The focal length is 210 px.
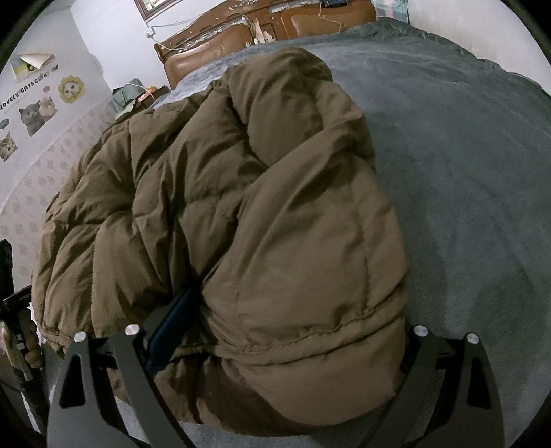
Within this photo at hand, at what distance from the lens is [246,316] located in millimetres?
82

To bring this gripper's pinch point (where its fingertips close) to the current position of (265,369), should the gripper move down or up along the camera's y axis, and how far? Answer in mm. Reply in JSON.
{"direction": "down", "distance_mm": 23}

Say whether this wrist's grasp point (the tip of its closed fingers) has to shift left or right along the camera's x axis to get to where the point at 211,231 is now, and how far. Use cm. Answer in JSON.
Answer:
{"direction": "left", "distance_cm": 3.3}

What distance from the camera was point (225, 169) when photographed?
103 millimetres

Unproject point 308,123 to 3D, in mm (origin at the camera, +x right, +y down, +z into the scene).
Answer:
(16, -54, 101)

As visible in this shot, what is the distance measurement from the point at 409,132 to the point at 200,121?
191 millimetres

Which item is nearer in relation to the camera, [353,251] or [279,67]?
[353,251]

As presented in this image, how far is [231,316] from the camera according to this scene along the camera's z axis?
86 mm

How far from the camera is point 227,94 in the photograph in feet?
0.425

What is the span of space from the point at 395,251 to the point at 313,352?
4.8 centimetres

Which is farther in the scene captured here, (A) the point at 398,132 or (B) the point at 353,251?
(A) the point at 398,132

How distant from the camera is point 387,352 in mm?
58

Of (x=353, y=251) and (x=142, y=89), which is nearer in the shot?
(x=353, y=251)

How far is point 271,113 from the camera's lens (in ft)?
0.348

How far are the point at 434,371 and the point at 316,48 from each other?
1.027 metres

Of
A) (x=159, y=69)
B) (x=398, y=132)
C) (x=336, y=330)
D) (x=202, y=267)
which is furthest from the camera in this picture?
(x=159, y=69)

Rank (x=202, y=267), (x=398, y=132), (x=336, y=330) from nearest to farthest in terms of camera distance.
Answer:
(x=336, y=330), (x=202, y=267), (x=398, y=132)

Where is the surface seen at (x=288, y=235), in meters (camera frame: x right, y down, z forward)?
(0.004, 0.003, 0.082)

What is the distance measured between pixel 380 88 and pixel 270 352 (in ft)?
1.162

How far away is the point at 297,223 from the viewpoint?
0.268 ft

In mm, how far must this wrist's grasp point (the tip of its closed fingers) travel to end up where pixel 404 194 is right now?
109

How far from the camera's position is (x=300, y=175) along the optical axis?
0.274 feet

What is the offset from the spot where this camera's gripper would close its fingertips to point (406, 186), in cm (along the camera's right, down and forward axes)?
(9.5, -6.7, 0.8)

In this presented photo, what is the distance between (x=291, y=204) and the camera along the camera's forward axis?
8.2 centimetres

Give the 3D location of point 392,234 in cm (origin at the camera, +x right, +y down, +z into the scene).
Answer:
(4.4, 0.3, 7.4)

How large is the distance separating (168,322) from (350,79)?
423mm

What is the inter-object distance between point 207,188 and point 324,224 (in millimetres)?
62
